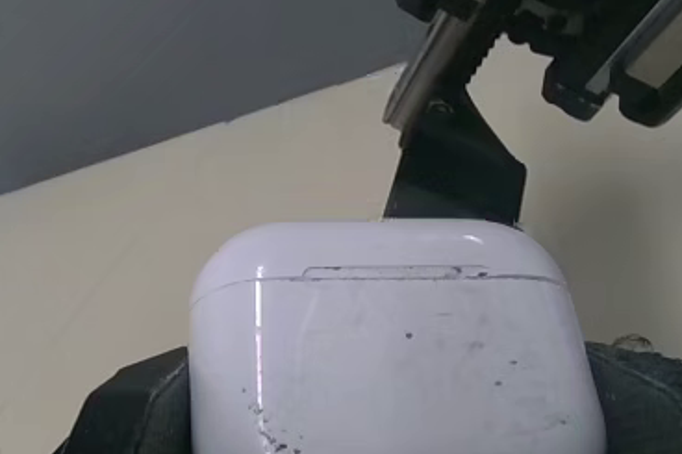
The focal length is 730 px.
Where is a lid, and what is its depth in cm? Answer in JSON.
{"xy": [384, 247], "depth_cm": 9.3}
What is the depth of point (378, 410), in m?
0.082
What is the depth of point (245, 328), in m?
0.087
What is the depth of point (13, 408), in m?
0.359
